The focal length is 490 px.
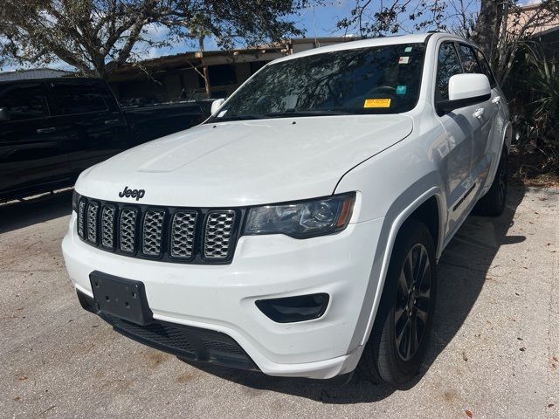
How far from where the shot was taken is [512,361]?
269 centimetres

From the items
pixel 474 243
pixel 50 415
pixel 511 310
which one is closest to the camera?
pixel 50 415

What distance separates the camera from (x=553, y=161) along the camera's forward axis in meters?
6.73

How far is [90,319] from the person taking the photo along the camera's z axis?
3600 millimetres

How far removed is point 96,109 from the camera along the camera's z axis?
731cm

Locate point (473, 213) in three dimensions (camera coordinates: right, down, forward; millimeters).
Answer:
(2080, 42, 5227)

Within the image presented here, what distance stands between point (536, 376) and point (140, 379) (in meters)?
2.17

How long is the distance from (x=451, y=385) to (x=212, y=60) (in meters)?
18.2

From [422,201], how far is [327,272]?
0.80 metres

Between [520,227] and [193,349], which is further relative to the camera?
[520,227]

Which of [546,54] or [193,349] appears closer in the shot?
[193,349]

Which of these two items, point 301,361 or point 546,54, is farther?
point 546,54

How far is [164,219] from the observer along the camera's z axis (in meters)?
2.19

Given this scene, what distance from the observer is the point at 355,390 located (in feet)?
8.39

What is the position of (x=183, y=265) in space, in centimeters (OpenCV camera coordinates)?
(-42, 24, 212)

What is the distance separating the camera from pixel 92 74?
1126 centimetres

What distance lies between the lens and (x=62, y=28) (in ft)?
32.0

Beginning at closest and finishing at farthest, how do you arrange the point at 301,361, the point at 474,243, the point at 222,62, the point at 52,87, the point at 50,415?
1. the point at 301,361
2. the point at 50,415
3. the point at 474,243
4. the point at 52,87
5. the point at 222,62

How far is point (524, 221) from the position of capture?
505cm

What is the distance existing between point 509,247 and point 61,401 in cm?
372

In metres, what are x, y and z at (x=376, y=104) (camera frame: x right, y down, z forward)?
(0.61, -0.66, 3.07)

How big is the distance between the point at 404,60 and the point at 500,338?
187 centimetres

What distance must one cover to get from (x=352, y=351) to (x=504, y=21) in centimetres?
680
